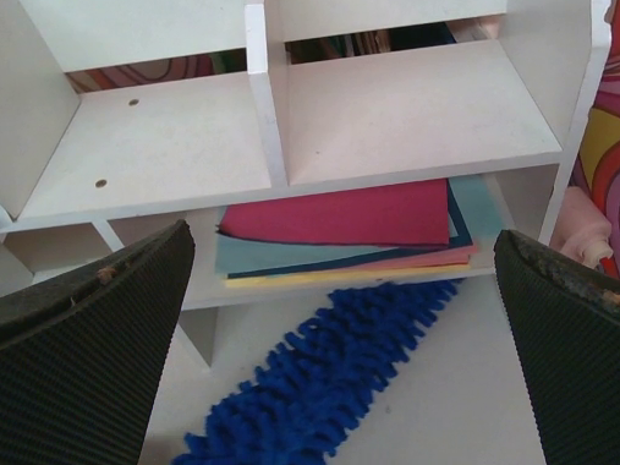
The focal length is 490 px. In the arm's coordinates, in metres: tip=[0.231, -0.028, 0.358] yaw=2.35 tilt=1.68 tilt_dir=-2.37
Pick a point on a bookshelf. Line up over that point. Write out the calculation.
Bookshelf: at (69, 175)
Where the gripper would land: (370, 389)
Offset right in the image ≈ -0.215 m
Offset up in the image ≈ 0.155 m
Image right, in the arm's axes = (cos(yaw), sin(yaw)) = (cos(2.35), sin(2.35)) = (-0.703, 0.711)
Image up, in the arm's axes = (-sin(yaw), cos(yaw)) = (-0.711, -0.703)
Move = offset right * image right + offset up * image up = -0.215 * (-0.703, 0.711) + 0.155 * (-0.711, -0.703) = (0.041, -0.262) m
New position = tip + move = (0.231, -0.028) + (0.041, -0.262) = (0.272, -0.290) m
Length of the move = sqrt(0.041^2 + (-0.262)^2) = 0.265 m
Lined up before the move (within 0.02 m)? 0.265 >= 0.02, so no
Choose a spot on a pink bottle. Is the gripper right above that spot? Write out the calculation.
Pink bottle: at (582, 233)
Where the gripper would land: (370, 389)
Offset right in the image ≈ 0.211 m
Offset up in the image ≈ 0.228 m
Image right, in the arm's axes = (cos(yaw), sin(yaw)) = (cos(2.35), sin(2.35)) = (-0.703, 0.711)
Image up, in the arm's axes = (-sin(yaw), cos(yaw)) = (-0.711, -0.703)
Move = offset right * image right + offset up * image up = 0.211 * (-0.703, 0.711) + 0.228 * (-0.711, -0.703) = (-0.310, -0.010) m
New position = tip + move = (0.231, -0.028) + (-0.310, -0.010) = (-0.079, -0.038) m
Length of the move = sqrt((-0.310)^2 + (-0.010)^2) = 0.310 m
Lined up (within 0.02 m)? 0.310 >= 0.02, so no
